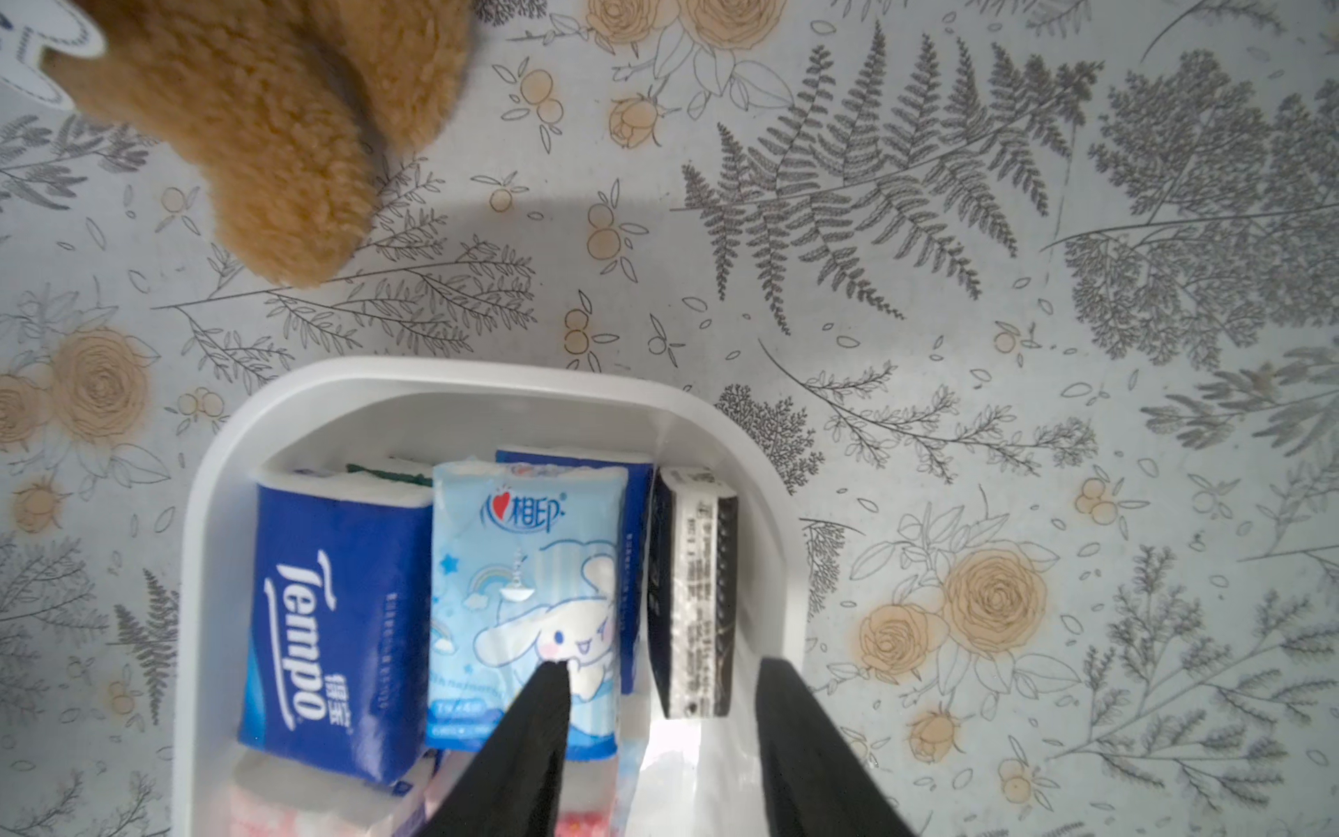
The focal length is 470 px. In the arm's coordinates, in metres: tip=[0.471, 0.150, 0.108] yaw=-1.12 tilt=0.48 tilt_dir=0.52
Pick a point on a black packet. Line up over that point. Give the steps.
Black packet: pixel (692, 586)
Spot straight below the gripper: (671, 611)
Error right in the image ≈ 0.007 m
Error up in the image ≈ 0.007 m
Image right, in the arm's axes = (cos(yaw), sin(yaw)) = (cos(-1.12), sin(-1.12)) = (0.436, -0.900)
Image up, in the arm's axes = (-sin(yaw), cos(yaw)) = (0.900, 0.436)
Move = error right × image right + error up × image up = 0.007 × (0.436, -0.900) + 0.007 × (0.900, 0.436) = (0.009, -0.003) m
New position = tip + move = (0.471, 0.150) + (0.009, -0.003) = (0.480, 0.147) m
Length of the move = √(0.009² + (-0.003)²) = 0.009 m
Lined up before moving (within 0.02 m)? 0.009 < 0.02, so yes
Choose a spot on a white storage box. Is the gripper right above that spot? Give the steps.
White storage box: pixel (217, 471)
Spot straight below the gripper: (671, 611)
Error right in the image ≈ -0.118 m
Error up in the image ≈ 0.037 m
Image right, in the arm's axes = (cos(yaw), sin(yaw)) = (cos(-1.12), sin(-1.12)) = (0.436, -0.900)
Image up, in the arm's axes = (-sin(yaw), cos(yaw)) = (0.900, 0.436)
Move = error right × image right + error up × image up = -0.118 × (0.436, -0.900) + 0.037 × (0.900, 0.436) = (-0.018, 0.122) m
New position = tip + move = (0.471, 0.150) + (-0.018, 0.122) = (0.453, 0.272) m
Length of the move = √((-0.018)² + 0.122²) = 0.123 m
Lined up (within 0.02 m)? 0.123 ≥ 0.02, so no
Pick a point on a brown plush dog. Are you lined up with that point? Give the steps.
Brown plush dog: pixel (274, 124)
Spot straight below the gripper: (671, 611)
Error right in the image ≈ -0.113 m
Error up in the image ≈ 0.128 m
Image right, in the arm's axes = (cos(yaw), sin(yaw)) = (cos(-1.12), sin(-1.12)) = (0.436, -0.900)
Image up, in the arm's axes = (-sin(yaw), cos(yaw)) = (0.900, 0.436)
Move = error right × image right + error up × image up = -0.113 × (0.436, -0.900) + 0.128 × (0.900, 0.436) = (0.066, 0.158) m
New position = tip + move = (0.471, 0.150) + (0.066, 0.158) = (0.537, 0.308) m
Length of the move = √(0.066² + 0.158²) = 0.171 m
Lined up (within 0.02 m)? 0.171 ≥ 0.02, so no
